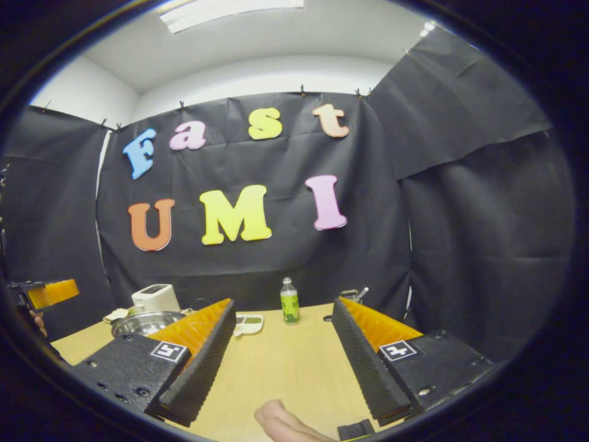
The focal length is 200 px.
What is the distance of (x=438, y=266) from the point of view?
676mm

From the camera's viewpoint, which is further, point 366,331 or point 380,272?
point 380,272

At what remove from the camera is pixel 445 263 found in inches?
24.95

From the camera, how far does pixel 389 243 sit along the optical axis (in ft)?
3.046

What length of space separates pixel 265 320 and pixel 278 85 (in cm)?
169.0

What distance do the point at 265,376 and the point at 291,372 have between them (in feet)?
0.218

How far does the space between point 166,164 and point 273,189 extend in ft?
2.122

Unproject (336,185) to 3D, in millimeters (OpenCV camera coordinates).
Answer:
(213, -205, 970)

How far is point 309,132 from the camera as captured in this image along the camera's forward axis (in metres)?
1.024

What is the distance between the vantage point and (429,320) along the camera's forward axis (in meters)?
0.698

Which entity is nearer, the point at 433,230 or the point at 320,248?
the point at 433,230

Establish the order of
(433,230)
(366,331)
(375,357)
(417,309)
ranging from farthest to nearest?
(417,309), (433,230), (366,331), (375,357)

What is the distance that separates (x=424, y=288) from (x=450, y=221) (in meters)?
0.397

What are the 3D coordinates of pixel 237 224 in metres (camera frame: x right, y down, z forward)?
(-0.281, 0.022, 0.944)

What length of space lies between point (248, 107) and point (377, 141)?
0.829m

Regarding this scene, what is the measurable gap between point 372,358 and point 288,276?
89.2 centimetres

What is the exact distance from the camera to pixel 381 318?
0.105 m

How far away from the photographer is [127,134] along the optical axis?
0.783 meters

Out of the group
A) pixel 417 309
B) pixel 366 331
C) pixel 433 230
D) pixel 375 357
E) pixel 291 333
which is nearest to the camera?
pixel 375 357

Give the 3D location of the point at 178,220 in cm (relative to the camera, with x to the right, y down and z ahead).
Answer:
(-59.5, -0.5, 90.0)

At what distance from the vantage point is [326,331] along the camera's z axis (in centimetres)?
56.4

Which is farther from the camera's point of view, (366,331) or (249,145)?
(249,145)

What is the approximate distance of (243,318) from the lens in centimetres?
68.3
